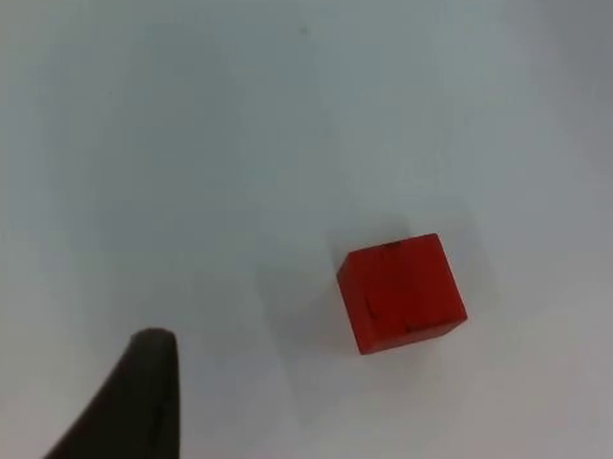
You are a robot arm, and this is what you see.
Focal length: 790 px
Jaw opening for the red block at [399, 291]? around 2.5 in
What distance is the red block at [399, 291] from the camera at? around 16.3 in
